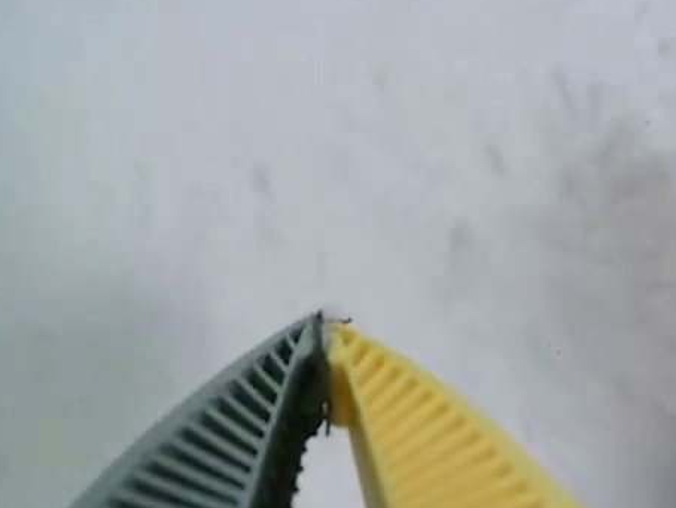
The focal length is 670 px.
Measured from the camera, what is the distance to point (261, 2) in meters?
0.257

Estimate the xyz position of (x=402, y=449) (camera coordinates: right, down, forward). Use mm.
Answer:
(9, 28, 99)

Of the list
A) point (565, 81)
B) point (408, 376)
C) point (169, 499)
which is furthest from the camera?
point (565, 81)

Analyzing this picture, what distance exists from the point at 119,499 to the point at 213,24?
0.208 m

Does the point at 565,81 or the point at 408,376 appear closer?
the point at 408,376

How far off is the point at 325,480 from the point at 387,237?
7.9cm

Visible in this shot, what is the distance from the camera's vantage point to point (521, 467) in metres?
0.092

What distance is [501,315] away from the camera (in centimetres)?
21.4

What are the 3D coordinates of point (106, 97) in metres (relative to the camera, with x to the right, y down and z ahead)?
(-0.086, -0.058, 0.253)

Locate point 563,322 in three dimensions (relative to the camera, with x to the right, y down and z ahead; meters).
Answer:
(0.072, 0.022, 0.211)

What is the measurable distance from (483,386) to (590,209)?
2.74 inches

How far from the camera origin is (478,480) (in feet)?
0.298

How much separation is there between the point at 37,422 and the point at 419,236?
136mm

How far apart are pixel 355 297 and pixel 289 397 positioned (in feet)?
0.377

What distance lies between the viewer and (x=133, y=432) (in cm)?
21.7

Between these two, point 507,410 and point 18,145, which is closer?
point 507,410

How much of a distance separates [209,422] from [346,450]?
0.371ft

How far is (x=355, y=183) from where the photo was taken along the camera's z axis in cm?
23.3

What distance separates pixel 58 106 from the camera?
0.254 m

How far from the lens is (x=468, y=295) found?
0.217 m

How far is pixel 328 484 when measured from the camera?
0.206 metres

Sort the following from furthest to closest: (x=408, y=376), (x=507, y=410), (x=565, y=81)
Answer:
(x=565, y=81) > (x=507, y=410) > (x=408, y=376)

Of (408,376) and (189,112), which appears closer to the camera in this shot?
(408,376)
